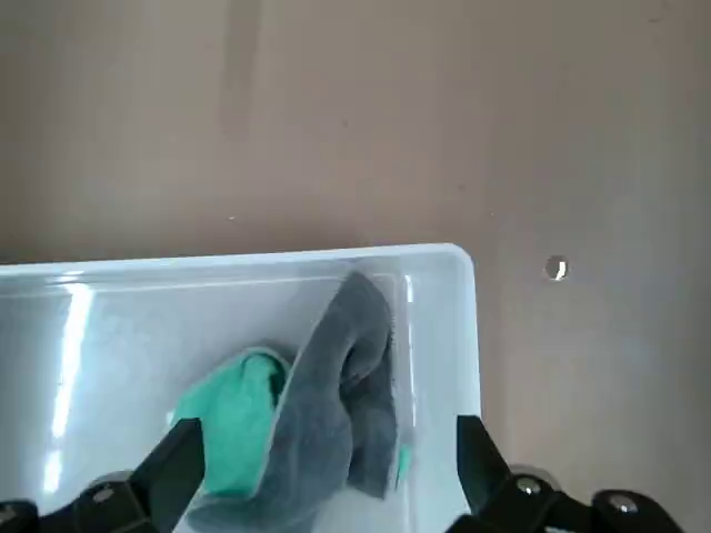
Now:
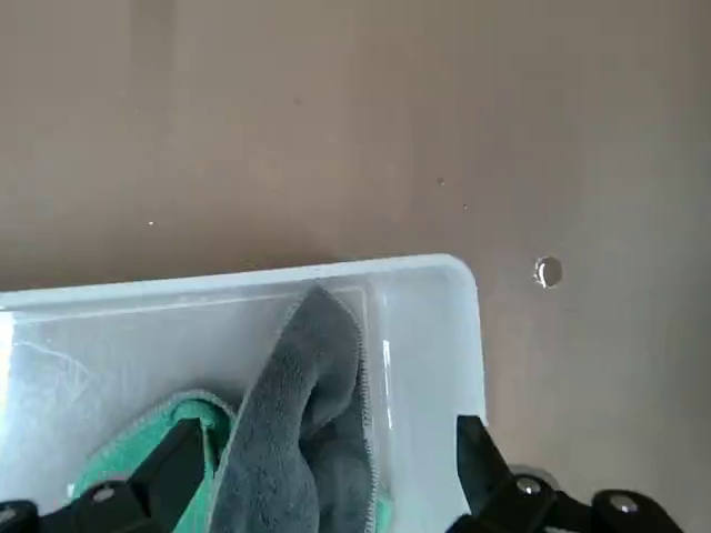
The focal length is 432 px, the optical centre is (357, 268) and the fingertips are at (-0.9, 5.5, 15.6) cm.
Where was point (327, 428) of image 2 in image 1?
[361, 383]
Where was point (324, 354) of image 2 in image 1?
[360, 323]
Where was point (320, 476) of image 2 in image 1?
[354, 419]
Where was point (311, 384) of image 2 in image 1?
[349, 344]
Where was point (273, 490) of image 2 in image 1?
[318, 422]
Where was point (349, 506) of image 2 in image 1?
[377, 447]
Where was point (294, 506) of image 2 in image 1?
[334, 435]
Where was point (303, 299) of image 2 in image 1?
[346, 279]
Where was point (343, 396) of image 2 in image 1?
[375, 358]
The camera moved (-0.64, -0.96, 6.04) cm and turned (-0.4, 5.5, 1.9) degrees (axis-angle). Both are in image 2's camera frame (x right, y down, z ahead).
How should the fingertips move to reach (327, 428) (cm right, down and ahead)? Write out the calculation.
Same point in image 1: (361, 383)
Lens distortion: small
Without the rotation = (361, 383) rotated by (0.4, -5.5, -1.9) degrees = (323, 381)
Parallax in y = 381 − 428 = -47 px
Pixels from centre = 381 − 268 = 113 px
Depth = (focal length × move down − pixels from centre × move ahead) ÷ parallax = (432 × (-0.96) − 113 × 6.04) ÷ (-47) = (-414.72 − 682.52) ÷ (-47) = -1097.24 ÷ (-47) = 23.3 cm
Right of the camera = (x − centre x) × depth ÷ focal length = (327 − 357) × 23.3 ÷ 432 = -1.6 cm
Down from the camera = (y − centre y) × depth ÷ focal length = (428 − 268) × 23.3 ÷ 432 = 8.6 cm
Offset = (right, down, depth) − fingertips = (-1.6, 8.6, 23.3) − (-0.9, 5.5, 15.6) = (-0.7, 3.1, 7.7) cm
Would the fingertips close on that exact spot? no
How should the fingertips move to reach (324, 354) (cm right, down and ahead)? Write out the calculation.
Same point in image 1: (360, 323)
Lens distortion: small
Without the rotation = (360, 323) rotated by (0.4, -5.5, -1.9) degrees = (320, 321)
Parallax in y = 321 − 354 = -33 px
Pixels from centre = 321 − 268 = 53 px
Depth = (focal length × move down − pixels from centre × move ahead) ÷ parallax = (432 × (-0.96) − 53 × 6.04) ÷ (-33) = (-414.72 − 320.12) ÷ (-33) = -734.84 ÷ (-33) = 22.3 cm
Right of the camera = (x − centre x) × depth ÷ focal length = (324 − 357) × 22.3 ÷ 432 = -1.7 cm
Down from the camera = (y − centre y) × depth ÷ focal length = (354 − 268) × 22.3 ÷ 432 = 4.4 cm
Offset = (right, down, depth) − fingertips = (-1.7, 4.4, 22.3) − (-0.9, 5.5, 15.6) = (-0.8, -1.1, 6.7) cm
Would the fingertips close on that exact spot? no
